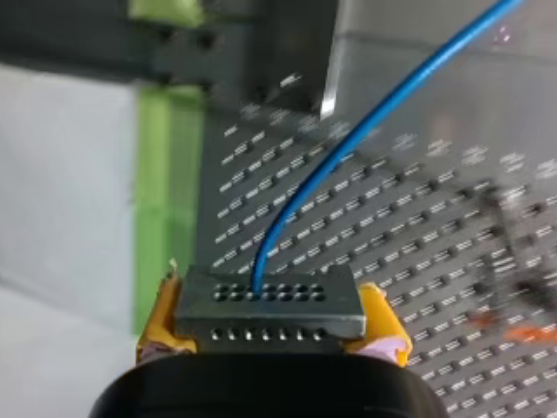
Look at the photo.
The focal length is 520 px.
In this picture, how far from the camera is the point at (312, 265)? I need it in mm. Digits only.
363
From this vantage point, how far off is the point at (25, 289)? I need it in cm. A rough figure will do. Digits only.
46
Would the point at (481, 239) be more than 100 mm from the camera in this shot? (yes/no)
yes
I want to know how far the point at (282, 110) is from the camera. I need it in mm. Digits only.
331
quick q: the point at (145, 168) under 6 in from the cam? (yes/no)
no
